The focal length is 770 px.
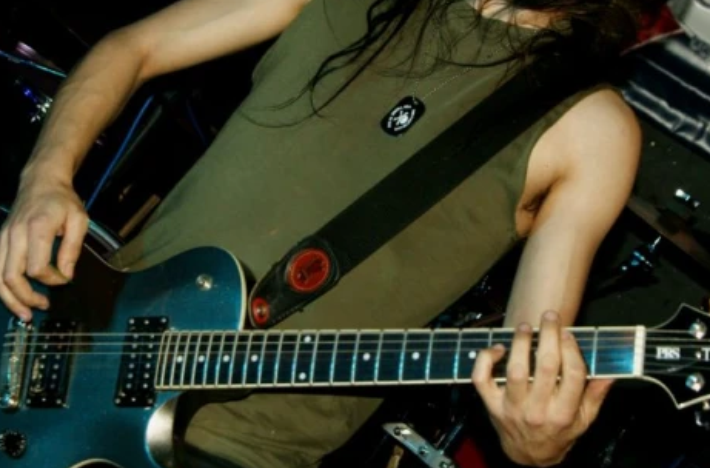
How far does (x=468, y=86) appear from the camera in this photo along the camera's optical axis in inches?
89.7

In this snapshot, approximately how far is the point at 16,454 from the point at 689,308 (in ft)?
5.49

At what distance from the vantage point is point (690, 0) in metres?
4.47

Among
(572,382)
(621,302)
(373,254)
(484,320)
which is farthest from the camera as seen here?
(621,302)

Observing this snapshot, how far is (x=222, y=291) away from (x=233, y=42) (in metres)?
0.96

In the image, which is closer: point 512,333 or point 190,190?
point 512,333

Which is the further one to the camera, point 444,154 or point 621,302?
point 621,302

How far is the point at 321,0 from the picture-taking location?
245 centimetres

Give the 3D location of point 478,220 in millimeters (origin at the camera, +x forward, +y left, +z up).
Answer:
(2221, -344, 40)

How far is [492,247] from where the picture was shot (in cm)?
224

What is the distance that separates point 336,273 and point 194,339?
0.41 meters

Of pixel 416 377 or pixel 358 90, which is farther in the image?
pixel 358 90

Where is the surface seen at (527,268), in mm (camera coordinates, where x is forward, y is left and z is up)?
(2142, -459, -90)

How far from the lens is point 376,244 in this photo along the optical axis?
2.13 metres

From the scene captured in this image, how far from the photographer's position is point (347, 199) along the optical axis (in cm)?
218

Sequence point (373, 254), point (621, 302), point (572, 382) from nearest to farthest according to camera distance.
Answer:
point (572, 382)
point (373, 254)
point (621, 302)

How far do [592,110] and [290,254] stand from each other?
94 cm

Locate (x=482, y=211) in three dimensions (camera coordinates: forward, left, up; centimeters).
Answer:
(222, -36, 7)

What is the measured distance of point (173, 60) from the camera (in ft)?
8.23

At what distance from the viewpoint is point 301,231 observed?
214 cm

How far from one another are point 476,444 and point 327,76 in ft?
6.76

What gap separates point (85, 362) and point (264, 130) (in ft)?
2.74

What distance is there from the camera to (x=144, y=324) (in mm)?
2004
